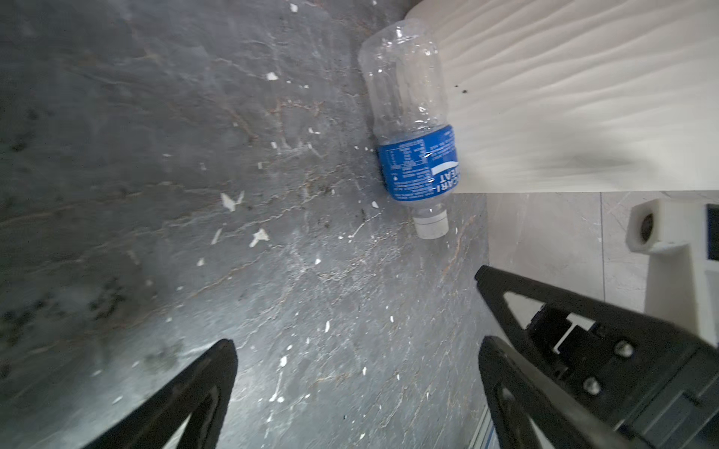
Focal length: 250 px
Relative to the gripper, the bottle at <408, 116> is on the right.
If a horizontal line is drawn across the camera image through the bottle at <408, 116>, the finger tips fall below it.
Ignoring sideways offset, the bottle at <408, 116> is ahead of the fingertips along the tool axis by 13.5 cm.
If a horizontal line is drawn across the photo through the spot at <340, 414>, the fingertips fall above it.
